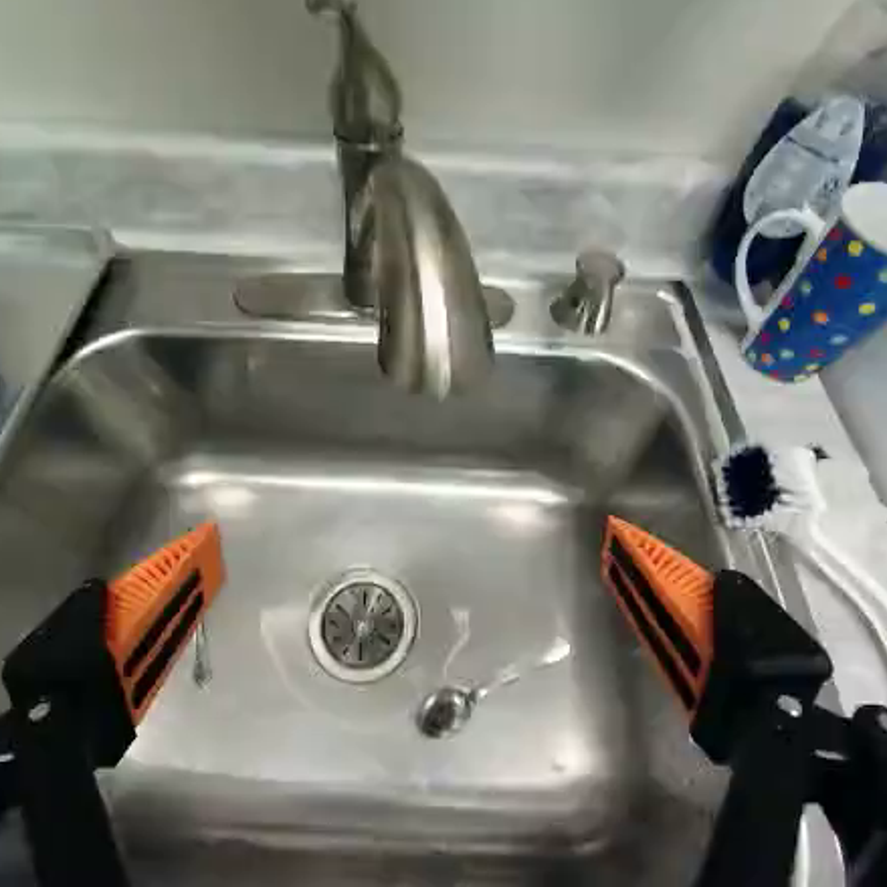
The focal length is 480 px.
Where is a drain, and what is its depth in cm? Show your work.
Location: (364, 615)
Edge pixels: (310, 627), (415, 627)
Size in pixels = 415 - 310 = 105 px
True size ~ 10.7 cm
Depth = focal length * true size / size in pixels = 480 * 10.7 / 105 = 48.9 cm
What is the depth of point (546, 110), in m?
0.406
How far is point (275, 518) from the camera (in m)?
0.544
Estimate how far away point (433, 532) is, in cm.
54.1
